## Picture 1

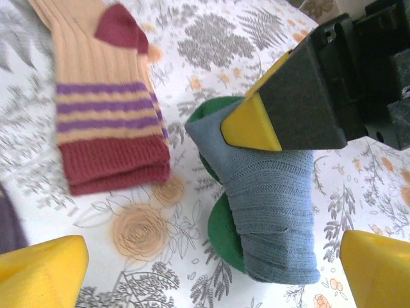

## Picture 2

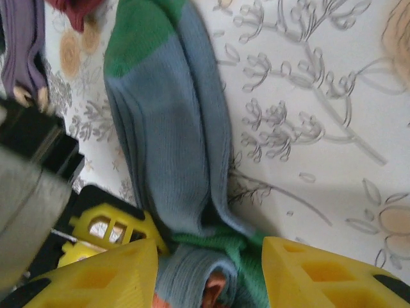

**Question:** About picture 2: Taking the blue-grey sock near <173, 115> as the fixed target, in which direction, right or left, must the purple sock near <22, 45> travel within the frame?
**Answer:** Right.

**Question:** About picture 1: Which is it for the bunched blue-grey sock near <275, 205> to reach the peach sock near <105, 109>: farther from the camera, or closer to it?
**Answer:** Farther.

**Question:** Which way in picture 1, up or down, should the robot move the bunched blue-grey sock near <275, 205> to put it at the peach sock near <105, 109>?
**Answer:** Up.

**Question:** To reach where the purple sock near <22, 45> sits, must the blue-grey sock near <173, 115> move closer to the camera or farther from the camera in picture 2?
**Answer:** Farther.

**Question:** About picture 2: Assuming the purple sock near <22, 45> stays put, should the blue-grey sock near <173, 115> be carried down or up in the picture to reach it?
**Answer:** Up.

